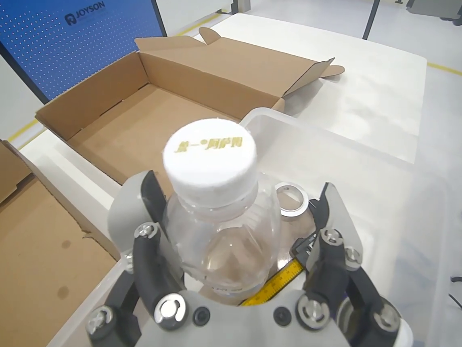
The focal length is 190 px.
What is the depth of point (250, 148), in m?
0.081
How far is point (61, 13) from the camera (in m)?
1.418
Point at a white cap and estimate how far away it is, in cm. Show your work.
Location: (210, 157)
Edge pixels: (164, 164), (256, 161)
Size in pixels = √((256 − 164)² + (164 − 161)²) = 92 px
True size ≈ 3.8 cm
Distance = focal length × true size / size in pixels = 190 × 3.8 / 92 = 7.8 cm
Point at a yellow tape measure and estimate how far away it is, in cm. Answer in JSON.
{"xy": [276, 282], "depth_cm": 19.5}
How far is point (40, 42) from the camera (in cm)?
140.1
